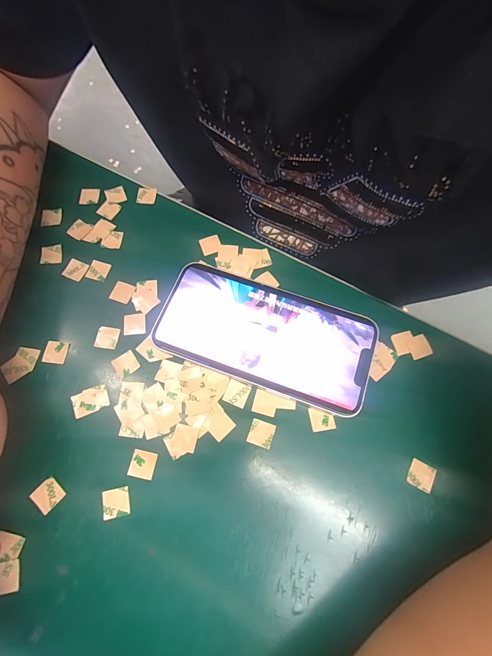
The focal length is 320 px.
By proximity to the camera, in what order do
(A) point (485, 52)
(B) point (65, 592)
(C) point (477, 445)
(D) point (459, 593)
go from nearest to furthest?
(A) point (485, 52), (D) point (459, 593), (B) point (65, 592), (C) point (477, 445)

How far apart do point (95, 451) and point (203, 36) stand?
24.4cm

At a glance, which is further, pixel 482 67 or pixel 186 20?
pixel 186 20

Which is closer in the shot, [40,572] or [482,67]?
[482,67]

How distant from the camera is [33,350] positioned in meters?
0.22

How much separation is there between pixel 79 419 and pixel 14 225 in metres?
0.14

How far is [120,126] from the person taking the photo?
126.3cm

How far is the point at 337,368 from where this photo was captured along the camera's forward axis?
208 millimetres

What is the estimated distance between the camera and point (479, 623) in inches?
5.27

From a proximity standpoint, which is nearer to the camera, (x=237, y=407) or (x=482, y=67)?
(x=482, y=67)

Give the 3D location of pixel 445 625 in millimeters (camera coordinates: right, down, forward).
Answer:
(89, 133, 140)

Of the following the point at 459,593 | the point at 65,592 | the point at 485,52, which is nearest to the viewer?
the point at 485,52

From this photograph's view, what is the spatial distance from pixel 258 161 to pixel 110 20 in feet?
0.36

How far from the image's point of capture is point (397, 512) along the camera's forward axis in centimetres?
18.8

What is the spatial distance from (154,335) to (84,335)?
0.167 feet

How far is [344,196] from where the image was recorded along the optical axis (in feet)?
0.67

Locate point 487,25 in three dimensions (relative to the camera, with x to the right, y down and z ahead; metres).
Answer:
(0.081, -0.102, 0.106)

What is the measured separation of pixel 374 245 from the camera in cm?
21.8

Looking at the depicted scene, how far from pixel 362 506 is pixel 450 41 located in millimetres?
223

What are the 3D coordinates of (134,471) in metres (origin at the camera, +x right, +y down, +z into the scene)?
(-0.068, 0.087, 0.192)

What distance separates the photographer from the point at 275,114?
6.70 inches

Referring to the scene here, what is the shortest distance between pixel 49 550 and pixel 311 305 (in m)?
0.21

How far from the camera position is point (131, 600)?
17.2cm
